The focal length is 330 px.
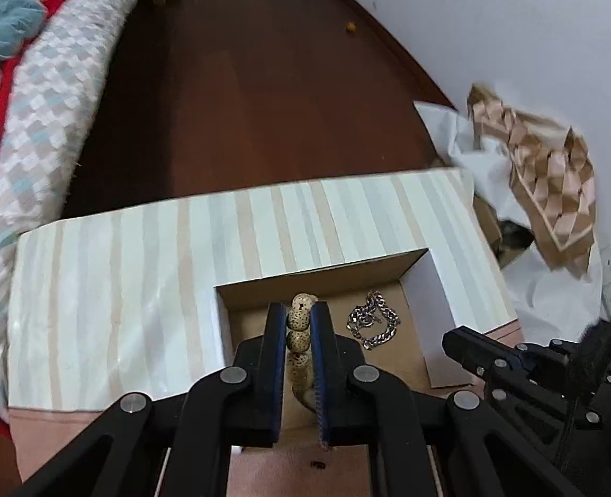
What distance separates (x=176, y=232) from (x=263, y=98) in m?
0.880

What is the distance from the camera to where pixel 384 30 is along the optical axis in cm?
124.5

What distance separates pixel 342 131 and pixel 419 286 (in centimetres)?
82.9

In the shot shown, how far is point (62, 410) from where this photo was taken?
0.216 metres

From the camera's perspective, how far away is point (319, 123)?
1003 mm

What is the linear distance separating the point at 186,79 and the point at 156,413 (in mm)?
1272

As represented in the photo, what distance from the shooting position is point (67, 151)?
371 millimetres

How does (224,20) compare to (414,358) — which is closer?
(414,358)

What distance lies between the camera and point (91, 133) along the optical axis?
907mm

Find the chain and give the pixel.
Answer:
(373, 325)

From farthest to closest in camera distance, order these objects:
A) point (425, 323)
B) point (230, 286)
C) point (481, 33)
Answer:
point (481, 33) → point (425, 323) → point (230, 286)

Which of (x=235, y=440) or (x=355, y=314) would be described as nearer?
(x=235, y=440)

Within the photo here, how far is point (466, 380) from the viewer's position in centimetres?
22.1

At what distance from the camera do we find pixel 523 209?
658 mm

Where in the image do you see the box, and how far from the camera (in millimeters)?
[437, 292], 246 millimeters

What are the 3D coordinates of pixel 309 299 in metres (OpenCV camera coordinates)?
(0.002, 0.021, 0.133)

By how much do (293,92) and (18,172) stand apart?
37.48 inches

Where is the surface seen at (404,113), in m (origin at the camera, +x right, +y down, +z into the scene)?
(0.366, -0.484, 1.071)

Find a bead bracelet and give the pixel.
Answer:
(298, 322)

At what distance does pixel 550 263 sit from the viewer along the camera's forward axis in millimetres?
594
